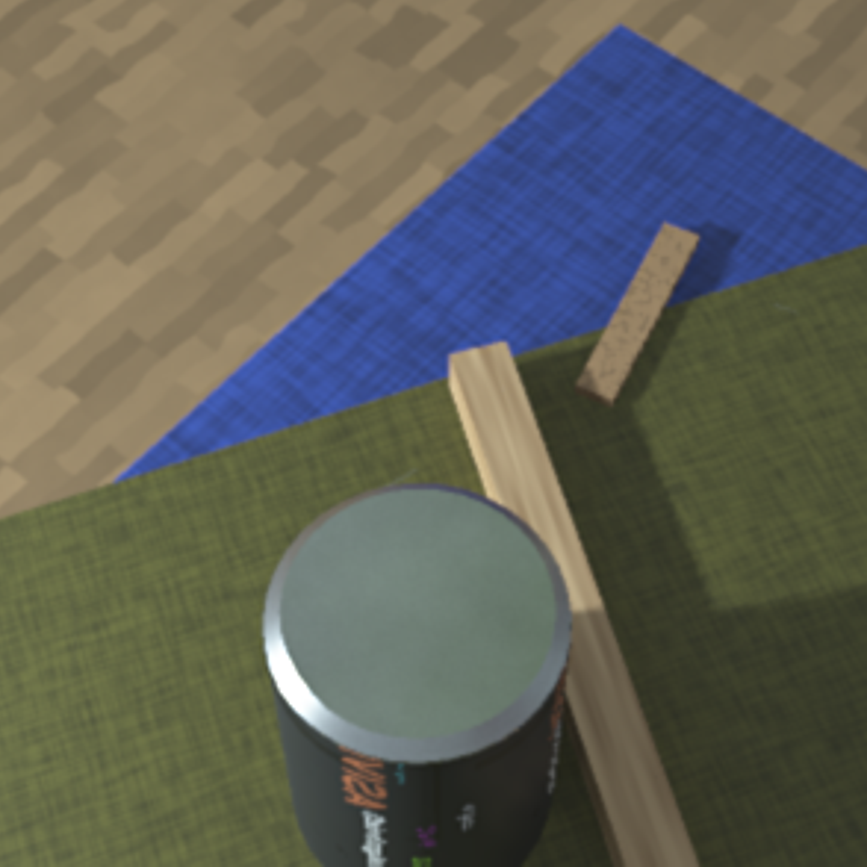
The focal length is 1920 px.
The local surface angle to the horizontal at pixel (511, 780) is 90°.
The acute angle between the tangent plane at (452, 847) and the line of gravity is 0°.
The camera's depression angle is 58°.
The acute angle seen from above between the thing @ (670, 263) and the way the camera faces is 27°.
